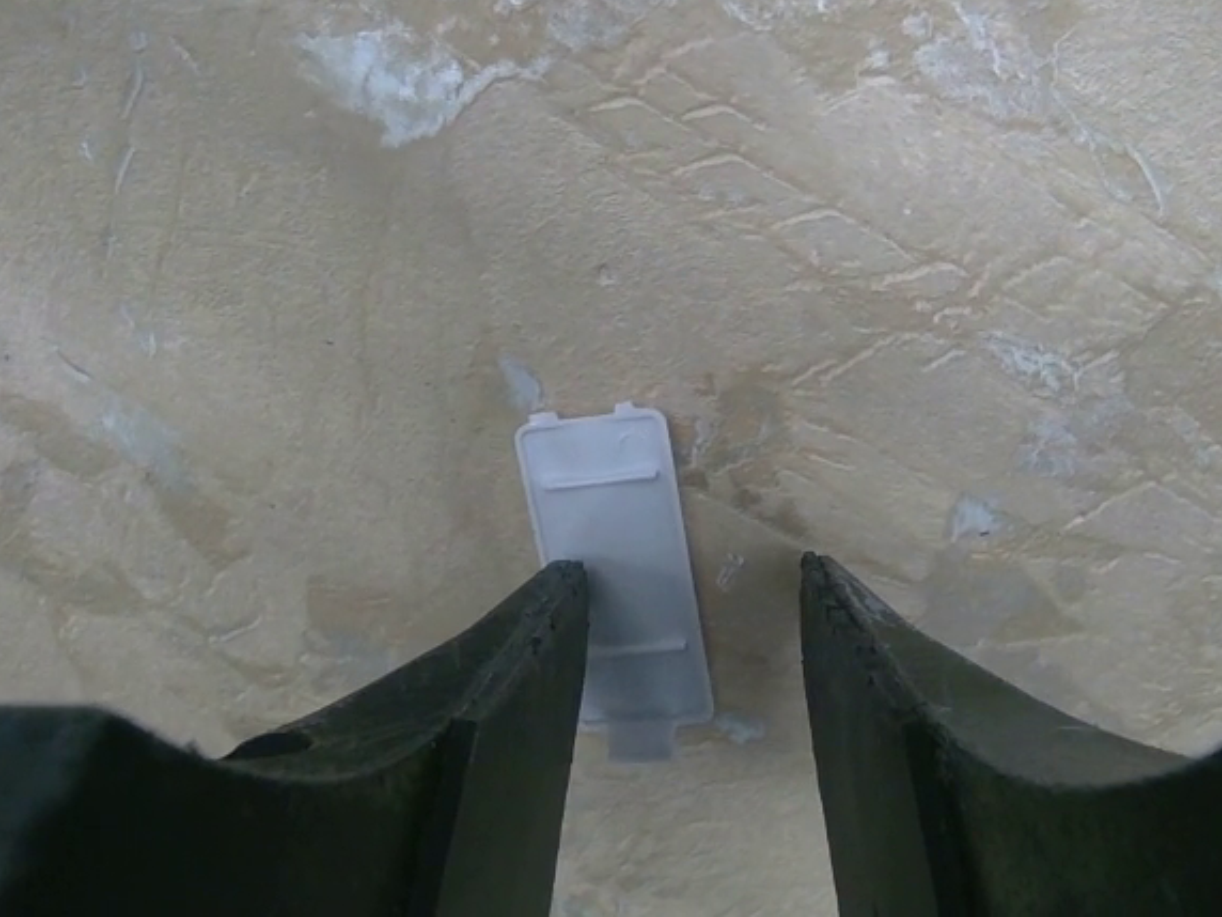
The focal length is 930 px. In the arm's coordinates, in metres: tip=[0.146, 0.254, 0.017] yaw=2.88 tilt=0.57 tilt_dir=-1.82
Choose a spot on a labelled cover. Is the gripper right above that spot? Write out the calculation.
Labelled cover: pixel (597, 462)
Going straight down, the gripper lands at: (687, 568)
Error right in the picture ≈ -0.014 m
Error up in the picture ≈ 0.019 m
Picture right, in the arm's axes = (cos(yaw), sin(yaw)) = (cos(2.88), sin(2.88)) = (-0.966, 0.259)
Picture up, in the arm's axes = (-sin(yaw), cos(yaw)) = (-0.259, -0.966)
Move = error right * picture right + error up * picture up = -0.014 * (-0.966, 0.259) + 0.019 * (-0.259, -0.966) = (0.009, -0.022) m
Goal = tip + move = (0.146, 0.254) + (0.009, -0.022) = (0.155, 0.232) m
Length of the move = sqrt(0.009^2 + (-0.022)^2) = 0.024 m
Lined up (within 0.02 m)? 0.024 >= 0.02, so no
